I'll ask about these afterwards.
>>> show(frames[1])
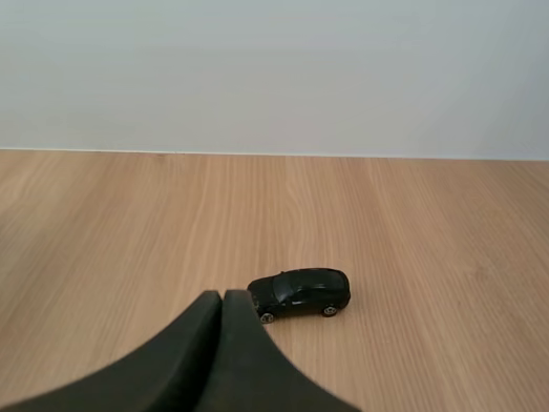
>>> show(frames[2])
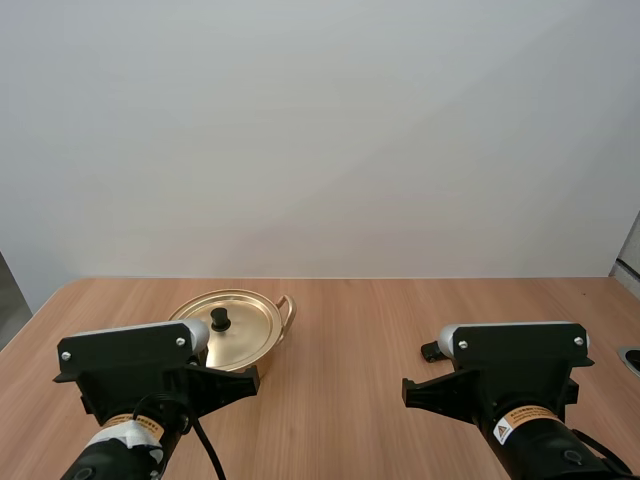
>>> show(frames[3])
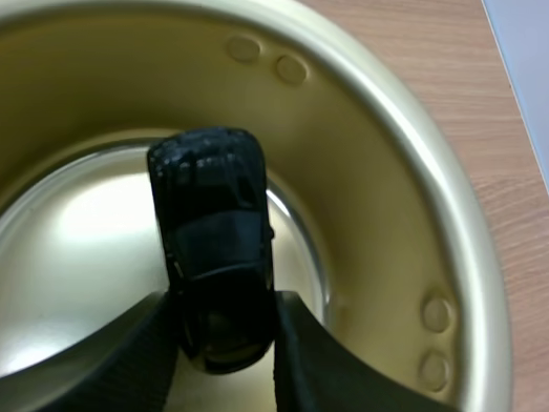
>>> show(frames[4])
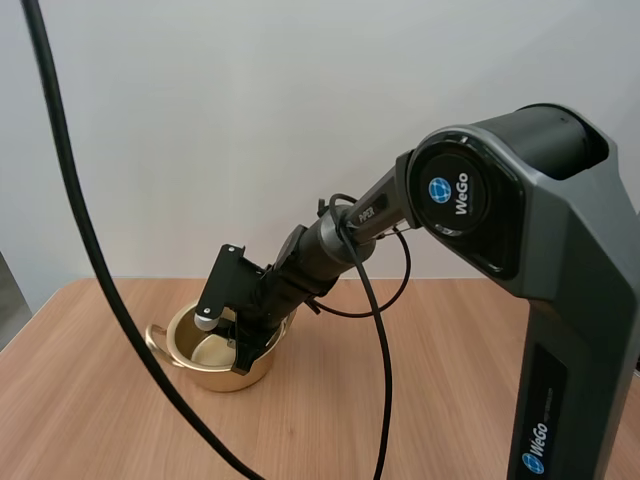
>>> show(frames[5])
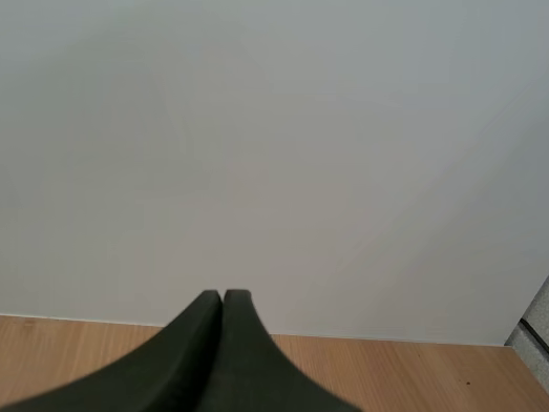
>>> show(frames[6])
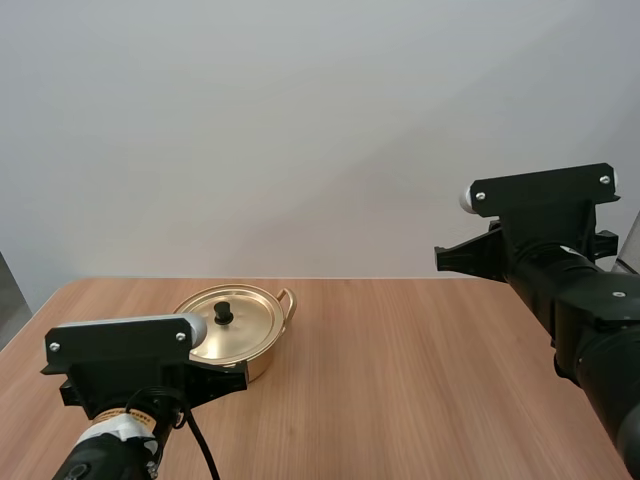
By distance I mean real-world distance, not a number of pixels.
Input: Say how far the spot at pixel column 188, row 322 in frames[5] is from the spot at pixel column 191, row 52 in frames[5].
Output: 23.8 cm
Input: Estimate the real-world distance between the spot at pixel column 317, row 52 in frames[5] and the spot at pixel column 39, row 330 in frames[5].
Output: 35.3 cm
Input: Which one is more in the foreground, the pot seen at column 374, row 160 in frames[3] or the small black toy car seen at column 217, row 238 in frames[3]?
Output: the small black toy car
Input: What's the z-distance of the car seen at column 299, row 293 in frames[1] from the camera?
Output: 25.7 cm
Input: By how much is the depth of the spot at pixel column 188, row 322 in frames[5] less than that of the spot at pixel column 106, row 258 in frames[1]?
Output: 21.3 cm
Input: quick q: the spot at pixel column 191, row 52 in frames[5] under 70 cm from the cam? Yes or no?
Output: yes
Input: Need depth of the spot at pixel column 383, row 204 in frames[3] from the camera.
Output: 12.2 cm
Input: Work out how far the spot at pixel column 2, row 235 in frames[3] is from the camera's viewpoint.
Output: 13.3 cm
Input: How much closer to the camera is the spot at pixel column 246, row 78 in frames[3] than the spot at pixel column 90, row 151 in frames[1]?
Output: 30.0 cm
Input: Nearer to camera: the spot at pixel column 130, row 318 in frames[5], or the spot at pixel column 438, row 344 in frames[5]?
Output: the spot at pixel column 130, row 318 in frames[5]
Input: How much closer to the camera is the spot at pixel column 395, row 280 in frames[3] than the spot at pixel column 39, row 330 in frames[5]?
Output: 25.9 cm
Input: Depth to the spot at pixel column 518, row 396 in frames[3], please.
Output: 17.9 cm
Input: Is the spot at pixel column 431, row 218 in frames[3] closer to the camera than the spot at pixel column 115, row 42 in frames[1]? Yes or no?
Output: yes
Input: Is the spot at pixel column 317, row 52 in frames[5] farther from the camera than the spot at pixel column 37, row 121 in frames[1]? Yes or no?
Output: no
